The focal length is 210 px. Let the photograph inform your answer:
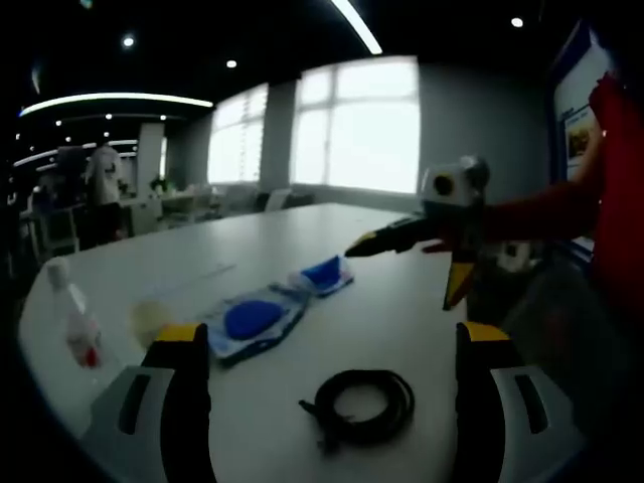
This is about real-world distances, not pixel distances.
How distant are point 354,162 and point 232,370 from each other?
2536 millimetres

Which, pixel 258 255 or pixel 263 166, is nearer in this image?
pixel 258 255

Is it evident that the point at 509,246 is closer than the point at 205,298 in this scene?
No

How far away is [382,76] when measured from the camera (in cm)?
202.8

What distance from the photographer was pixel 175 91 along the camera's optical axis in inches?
105.06

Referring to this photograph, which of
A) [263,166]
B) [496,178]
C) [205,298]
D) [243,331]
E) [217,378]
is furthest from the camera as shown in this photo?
[263,166]

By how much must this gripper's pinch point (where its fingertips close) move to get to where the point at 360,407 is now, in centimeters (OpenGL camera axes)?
(3.6, -14.2, -5.8)

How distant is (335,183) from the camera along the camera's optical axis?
8.723ft

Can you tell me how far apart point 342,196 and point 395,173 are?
0.728 m

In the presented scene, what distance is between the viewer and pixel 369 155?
2368 mm

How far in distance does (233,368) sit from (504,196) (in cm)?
252.3

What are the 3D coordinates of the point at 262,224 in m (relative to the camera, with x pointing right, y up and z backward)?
(-0.348, 0.056, -1.043)

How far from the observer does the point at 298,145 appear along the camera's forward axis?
2807mm

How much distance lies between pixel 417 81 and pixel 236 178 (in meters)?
3.278

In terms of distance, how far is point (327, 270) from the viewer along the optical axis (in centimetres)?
49.2

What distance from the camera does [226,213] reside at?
8.255ft

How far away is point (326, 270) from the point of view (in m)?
0.489

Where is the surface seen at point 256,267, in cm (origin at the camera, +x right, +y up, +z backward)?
(-20.1, -8.4, -54.7)

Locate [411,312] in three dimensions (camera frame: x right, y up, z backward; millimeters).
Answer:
(157, -150, -380)

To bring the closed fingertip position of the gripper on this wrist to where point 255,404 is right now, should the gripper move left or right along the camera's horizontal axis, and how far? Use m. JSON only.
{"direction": "left", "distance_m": 0.082}

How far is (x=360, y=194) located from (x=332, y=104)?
1.283m

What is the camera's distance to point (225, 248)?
666mm

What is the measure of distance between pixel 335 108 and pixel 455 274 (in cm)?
282.6

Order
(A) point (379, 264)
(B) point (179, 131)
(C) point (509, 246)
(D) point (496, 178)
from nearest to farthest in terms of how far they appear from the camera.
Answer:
(A) point (379, 264) < (C) point (509, 246) < (D) point (496, 178) < (B) point (179, 131)

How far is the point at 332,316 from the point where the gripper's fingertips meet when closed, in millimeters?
259

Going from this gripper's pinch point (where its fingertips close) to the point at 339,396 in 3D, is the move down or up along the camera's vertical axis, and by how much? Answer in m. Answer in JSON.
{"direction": "down", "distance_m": 0.136}
